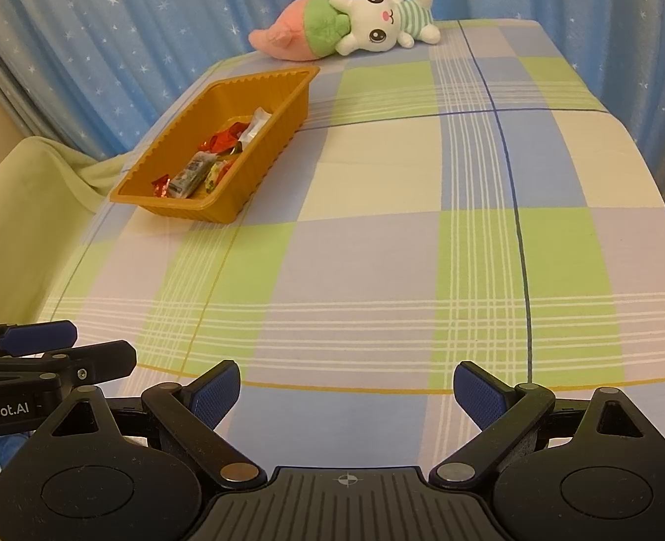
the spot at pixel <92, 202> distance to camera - 122.0 centimetres.
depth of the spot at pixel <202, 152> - 49.2 centimetres.
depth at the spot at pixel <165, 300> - 37.4 centimetres.
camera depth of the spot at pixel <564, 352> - 22.5 centimetres.
